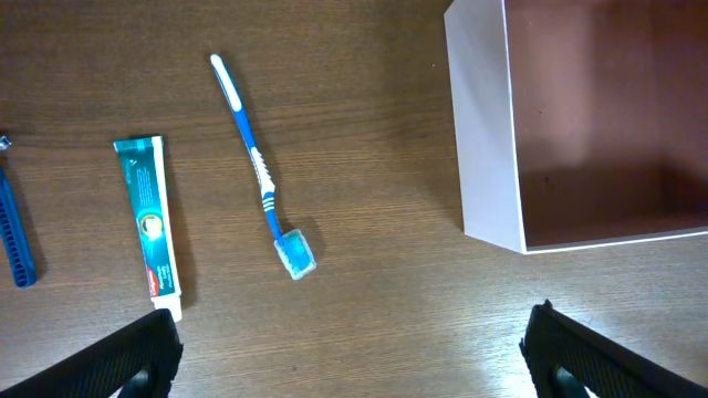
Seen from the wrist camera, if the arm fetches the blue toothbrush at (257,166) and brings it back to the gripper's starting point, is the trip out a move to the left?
yes

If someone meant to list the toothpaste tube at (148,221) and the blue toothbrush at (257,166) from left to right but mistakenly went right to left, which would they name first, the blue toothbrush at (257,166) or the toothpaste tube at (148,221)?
the blue toothbrush

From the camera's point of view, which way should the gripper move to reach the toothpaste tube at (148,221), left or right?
left

